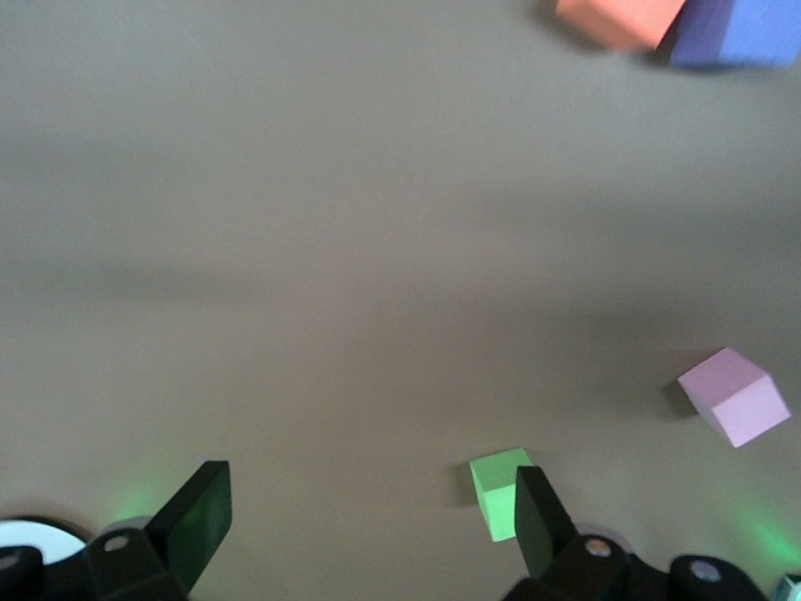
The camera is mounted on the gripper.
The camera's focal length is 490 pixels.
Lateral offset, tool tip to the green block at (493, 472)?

10.3 centimeters to the right

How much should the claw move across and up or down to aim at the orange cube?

15.6 centimeters to the right, 23.8 centimeters up

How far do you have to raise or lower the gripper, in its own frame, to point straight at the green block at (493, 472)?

14.2 centimeters down

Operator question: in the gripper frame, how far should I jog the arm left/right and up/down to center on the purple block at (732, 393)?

32.5 centimeters to the right, 4.8 centimeters down

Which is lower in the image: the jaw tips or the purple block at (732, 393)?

the jaw tips

